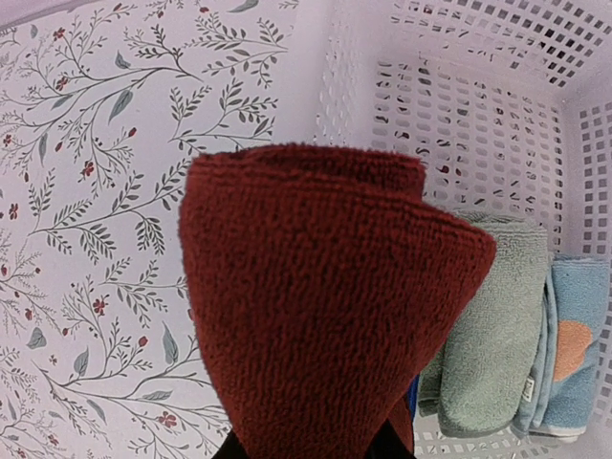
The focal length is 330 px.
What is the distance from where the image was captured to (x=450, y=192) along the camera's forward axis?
215 mm

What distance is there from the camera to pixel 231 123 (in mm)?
224

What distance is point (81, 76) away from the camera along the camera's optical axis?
0.23 meters

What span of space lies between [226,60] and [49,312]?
10.43 inches

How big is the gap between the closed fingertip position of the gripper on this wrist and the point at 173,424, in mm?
193

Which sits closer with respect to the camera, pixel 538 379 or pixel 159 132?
pixel 538 379

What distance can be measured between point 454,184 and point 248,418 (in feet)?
0.69

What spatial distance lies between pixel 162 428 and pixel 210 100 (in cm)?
26.4

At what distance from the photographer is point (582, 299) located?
150mm

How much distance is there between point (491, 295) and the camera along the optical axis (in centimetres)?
15.4

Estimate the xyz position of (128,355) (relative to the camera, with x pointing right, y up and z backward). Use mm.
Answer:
(-141, -101, -217)

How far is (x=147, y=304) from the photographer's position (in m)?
0.22

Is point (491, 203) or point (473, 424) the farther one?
point (491, 203)

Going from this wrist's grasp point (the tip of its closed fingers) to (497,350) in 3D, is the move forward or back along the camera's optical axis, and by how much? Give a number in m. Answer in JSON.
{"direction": "forward", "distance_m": 0.063}

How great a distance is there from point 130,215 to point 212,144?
8.3cm

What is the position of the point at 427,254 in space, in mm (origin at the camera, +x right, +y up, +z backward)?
(21, -5, -54)

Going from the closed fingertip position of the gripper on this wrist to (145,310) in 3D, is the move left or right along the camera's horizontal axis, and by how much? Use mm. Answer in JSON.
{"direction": "left", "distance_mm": 122}

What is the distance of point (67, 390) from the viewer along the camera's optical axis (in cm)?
21.6

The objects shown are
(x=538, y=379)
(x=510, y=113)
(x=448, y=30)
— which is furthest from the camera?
(x=510, y=113)

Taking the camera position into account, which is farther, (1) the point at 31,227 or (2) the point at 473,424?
(1) the point at 31,227

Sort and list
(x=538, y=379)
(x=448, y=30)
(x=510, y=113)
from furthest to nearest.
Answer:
(x=510, y=113) > (x=448, y=30) > (x=538, y=379)

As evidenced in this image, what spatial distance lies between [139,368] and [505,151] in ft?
1.09

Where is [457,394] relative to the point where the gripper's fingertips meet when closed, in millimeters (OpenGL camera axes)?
(88, -47, -69)

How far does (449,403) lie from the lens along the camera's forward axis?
0.541 ft

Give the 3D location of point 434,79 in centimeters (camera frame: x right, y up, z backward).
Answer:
(9.7, 11.3, -21.9)

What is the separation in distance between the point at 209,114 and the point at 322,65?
130mm

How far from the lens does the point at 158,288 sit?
219 millimetres
